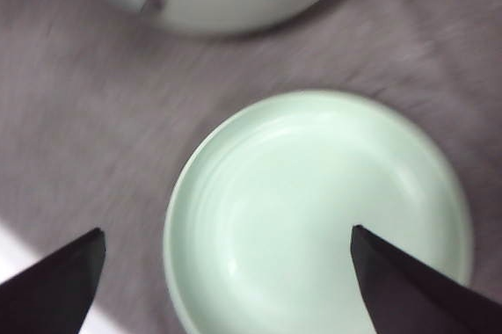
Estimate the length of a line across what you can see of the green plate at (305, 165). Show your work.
True size ~ 20.0 cm
Edge pixels: (165, 224), (469, 224)
Apparent size = 469 - 165 = 304 px
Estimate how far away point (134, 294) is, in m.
0.298
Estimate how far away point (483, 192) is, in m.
0.282
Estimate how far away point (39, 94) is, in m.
0.355
